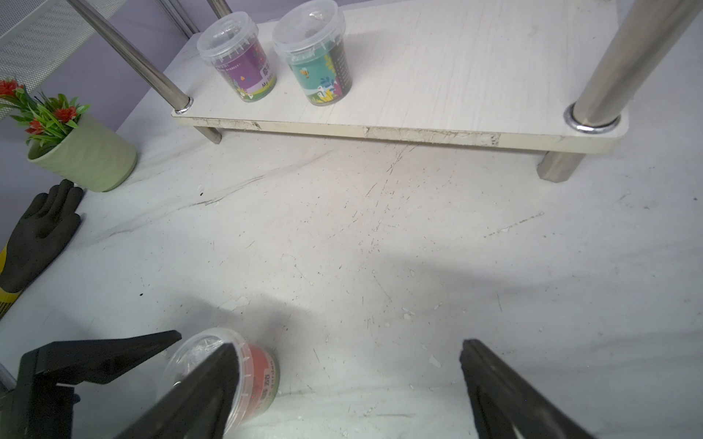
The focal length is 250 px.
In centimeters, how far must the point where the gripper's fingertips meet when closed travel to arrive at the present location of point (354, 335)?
13.3

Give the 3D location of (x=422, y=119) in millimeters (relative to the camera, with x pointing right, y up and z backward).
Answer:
(67, 79, -220)

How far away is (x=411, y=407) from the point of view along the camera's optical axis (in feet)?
0.607

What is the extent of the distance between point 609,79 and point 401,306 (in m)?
0.200

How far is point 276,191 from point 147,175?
279 mm

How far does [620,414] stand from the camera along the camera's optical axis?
0.506 ft

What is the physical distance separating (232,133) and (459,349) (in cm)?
41.6

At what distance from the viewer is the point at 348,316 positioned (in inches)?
8.96

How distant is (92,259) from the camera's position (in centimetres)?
37.0

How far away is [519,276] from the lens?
0.202 meters

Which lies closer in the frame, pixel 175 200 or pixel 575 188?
pixel 575 188

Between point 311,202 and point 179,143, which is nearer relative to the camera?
point 311,202

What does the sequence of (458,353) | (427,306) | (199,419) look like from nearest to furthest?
(199,419) → (458,353) → (427,306)

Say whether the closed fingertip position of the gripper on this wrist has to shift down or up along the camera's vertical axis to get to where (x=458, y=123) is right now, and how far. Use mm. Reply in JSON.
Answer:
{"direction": "up", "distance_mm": 122}

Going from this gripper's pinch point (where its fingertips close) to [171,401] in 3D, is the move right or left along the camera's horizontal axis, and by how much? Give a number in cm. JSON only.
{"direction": "left", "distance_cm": 4.8}

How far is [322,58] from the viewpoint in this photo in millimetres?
223

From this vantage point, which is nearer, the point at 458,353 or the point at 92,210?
the point at 458,353

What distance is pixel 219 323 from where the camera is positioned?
26.2 cm

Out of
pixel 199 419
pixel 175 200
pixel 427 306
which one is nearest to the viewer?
pixel 199 419

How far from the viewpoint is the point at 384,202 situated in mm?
269

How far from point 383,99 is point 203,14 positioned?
692mm

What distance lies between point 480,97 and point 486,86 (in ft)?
0.040

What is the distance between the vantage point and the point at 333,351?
0.218 m

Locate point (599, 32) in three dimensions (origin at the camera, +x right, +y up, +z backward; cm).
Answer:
(21.2, 14.2, -20.6)

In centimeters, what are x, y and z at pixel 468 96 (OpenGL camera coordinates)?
(10.7, 9.6, -21.6)

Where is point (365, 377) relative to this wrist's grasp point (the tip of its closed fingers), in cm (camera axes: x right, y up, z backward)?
(1.5, -7.5, -10.7)

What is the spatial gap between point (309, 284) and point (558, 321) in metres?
0.207
